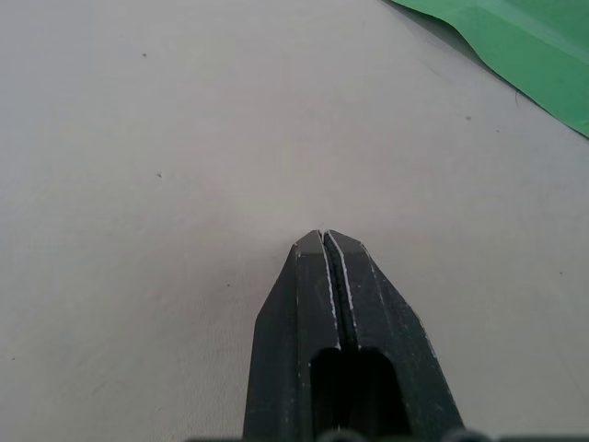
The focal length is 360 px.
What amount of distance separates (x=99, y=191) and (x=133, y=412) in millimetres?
69

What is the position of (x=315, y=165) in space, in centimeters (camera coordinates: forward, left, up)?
(12.4, -0.7, 1.9)

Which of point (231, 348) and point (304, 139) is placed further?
point (304, 139)

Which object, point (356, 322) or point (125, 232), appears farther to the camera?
point (125, 232)

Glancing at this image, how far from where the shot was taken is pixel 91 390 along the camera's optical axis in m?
0.089

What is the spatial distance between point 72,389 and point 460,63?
7.25 inches

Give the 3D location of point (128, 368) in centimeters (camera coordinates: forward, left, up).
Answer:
(9.2, 4.3, -3.8)

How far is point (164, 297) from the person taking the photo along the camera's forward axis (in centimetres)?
10.0

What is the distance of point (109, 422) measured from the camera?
0.281 feet

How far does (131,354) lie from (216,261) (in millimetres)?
33

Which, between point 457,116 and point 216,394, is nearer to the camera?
point 216,394

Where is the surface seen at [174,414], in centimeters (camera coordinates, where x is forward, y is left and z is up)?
(8.7, 2.9, -4.7)

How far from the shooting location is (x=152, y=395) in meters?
0.089

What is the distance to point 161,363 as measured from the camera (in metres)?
0.092

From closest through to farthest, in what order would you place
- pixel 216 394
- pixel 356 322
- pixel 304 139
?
pixel 356 322 → pixel 216 394 → pixel 304 139

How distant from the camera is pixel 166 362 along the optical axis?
92mm

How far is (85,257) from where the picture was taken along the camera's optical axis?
0.107 metres

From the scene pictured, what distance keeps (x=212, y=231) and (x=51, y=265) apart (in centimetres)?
4.8

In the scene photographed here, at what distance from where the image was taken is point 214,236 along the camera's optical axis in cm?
10.9

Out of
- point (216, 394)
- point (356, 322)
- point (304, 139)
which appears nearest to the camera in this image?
point (356, 322)

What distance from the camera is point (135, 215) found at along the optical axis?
4.44 inches

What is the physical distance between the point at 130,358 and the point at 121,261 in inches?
1.12
